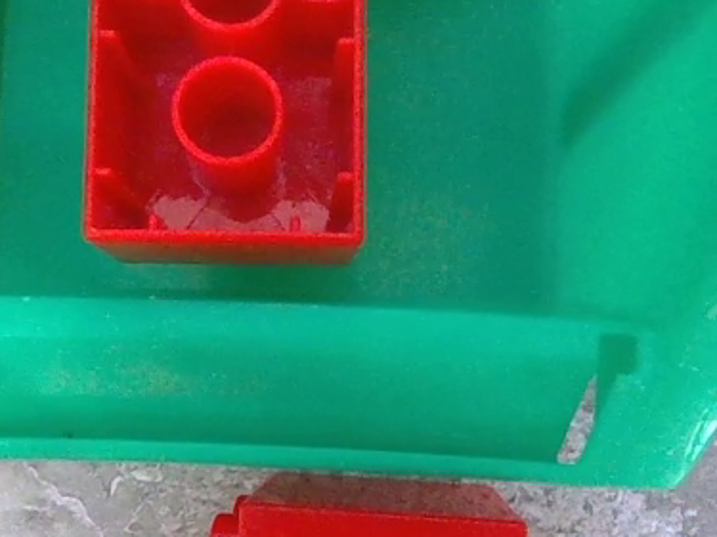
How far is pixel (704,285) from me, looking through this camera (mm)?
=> ~73 mm
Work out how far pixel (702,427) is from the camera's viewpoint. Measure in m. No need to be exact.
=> ~0.09 m
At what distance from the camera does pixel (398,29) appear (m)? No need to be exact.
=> ~0.14 m
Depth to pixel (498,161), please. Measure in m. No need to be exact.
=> ~0.13 m
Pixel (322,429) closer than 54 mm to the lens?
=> no
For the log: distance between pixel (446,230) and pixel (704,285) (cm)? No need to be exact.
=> ~6 cm
